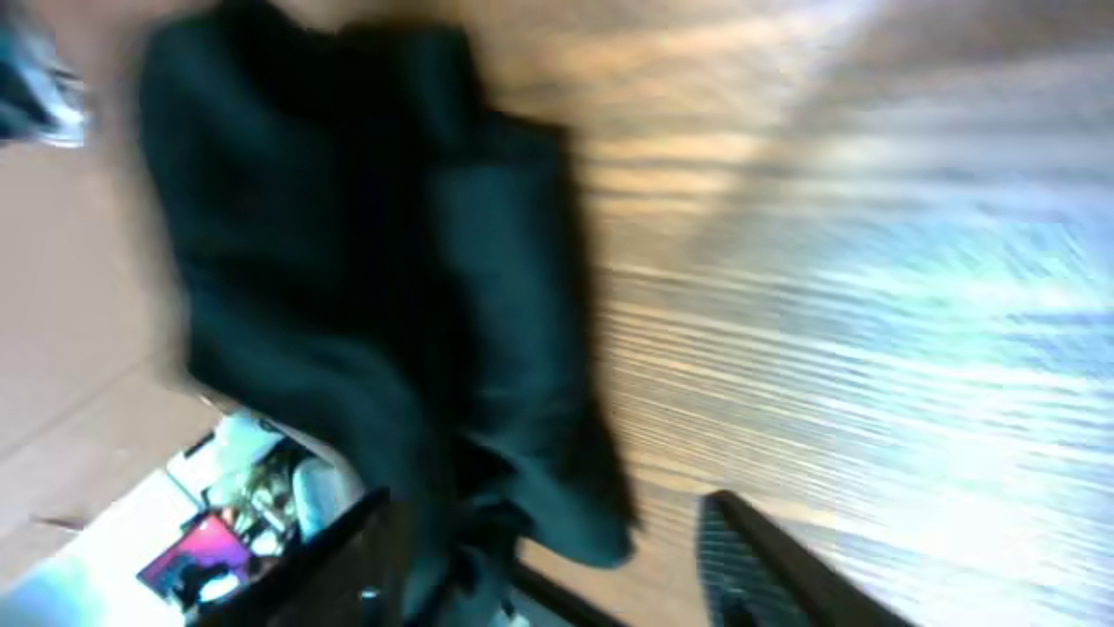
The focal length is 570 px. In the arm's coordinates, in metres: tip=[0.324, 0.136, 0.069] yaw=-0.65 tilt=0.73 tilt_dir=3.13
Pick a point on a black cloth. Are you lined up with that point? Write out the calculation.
Black cloth: pixel (369, 199)
Where the gripper would land if it went straight down: (758, 237)
Gap right in the image ~ -0.095 m
Gap up in the image ~ -0.003 m
Image right, in the arm's axes = (cos(yaw), sin(yaw)) = (cos(-0.65), sin(-0.65)) = (0.796, -0.605)
Image up, in the arm's axes = (-sin(yaw), cos(yaw)) = (0.605, 0.796)
Move = gap right * image right + gap up * image up = -0.095 * (0.796, -0.605) + (-0.003) * (0.605, 0.796) = (-0.077, 0.055) m
Target = tip + move = (0.324, 0.136) + (-0.077, 0.055) = (0.247, 0.191) m
Length of the move = sqrt((-0.077)**2 + 0.055**2) = 0.095 m
Lined up (within 0.02 m)? 0.095 >= 0.02, so no
